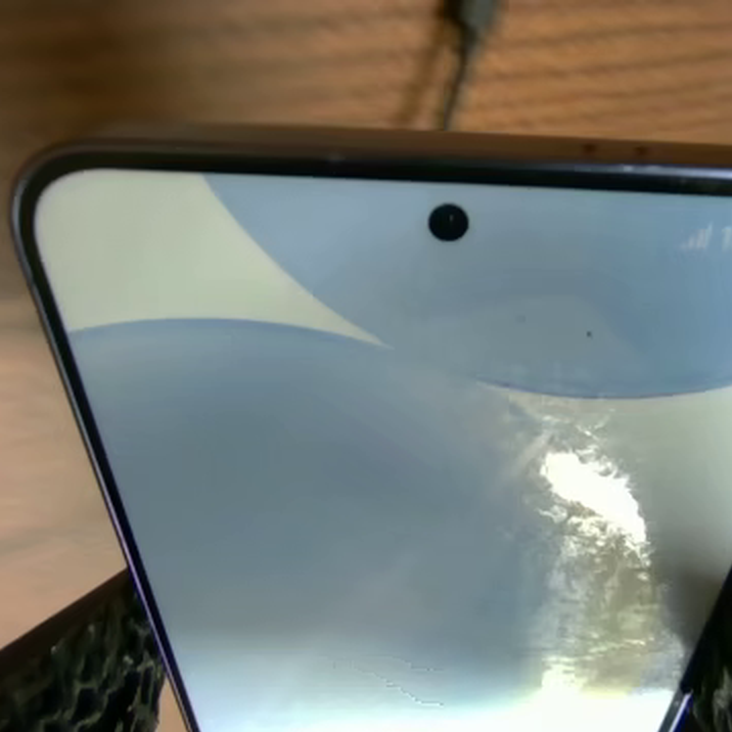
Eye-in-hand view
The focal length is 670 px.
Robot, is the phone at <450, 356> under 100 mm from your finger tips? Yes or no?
Yes.
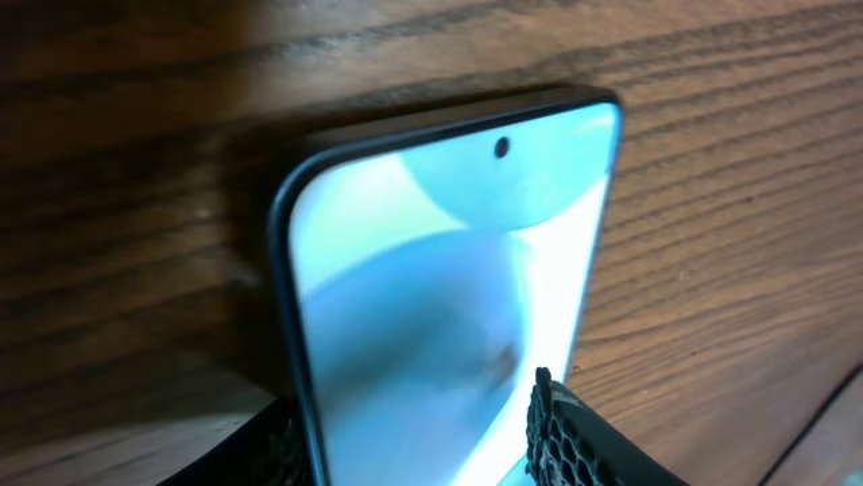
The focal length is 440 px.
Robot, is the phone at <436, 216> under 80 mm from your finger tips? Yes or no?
Yes.
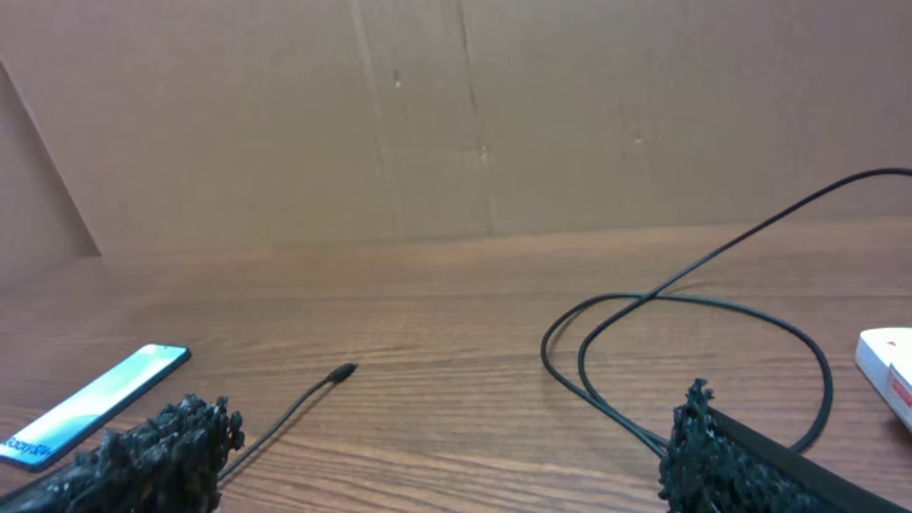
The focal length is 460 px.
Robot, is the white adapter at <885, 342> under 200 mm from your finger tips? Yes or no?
No.
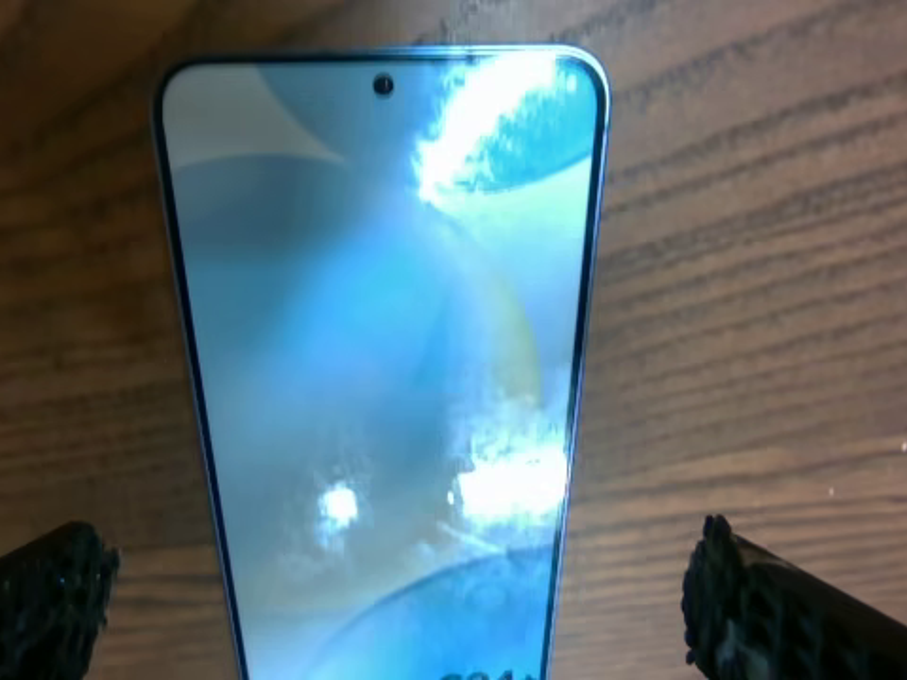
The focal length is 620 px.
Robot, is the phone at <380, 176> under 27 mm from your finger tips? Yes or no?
No.
